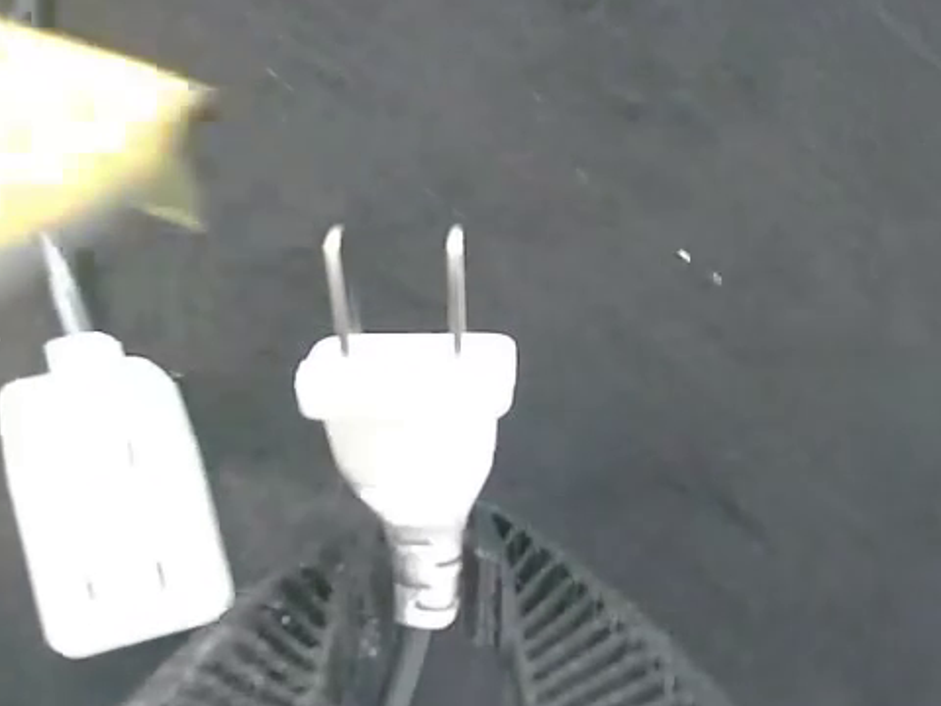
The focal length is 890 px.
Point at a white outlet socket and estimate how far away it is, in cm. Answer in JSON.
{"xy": [112, 506], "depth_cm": 15.8}
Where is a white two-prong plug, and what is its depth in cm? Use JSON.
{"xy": [406, 406], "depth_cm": 10.5}
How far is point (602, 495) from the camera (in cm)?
19.0
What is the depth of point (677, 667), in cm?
9.5
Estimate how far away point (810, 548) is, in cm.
19.6
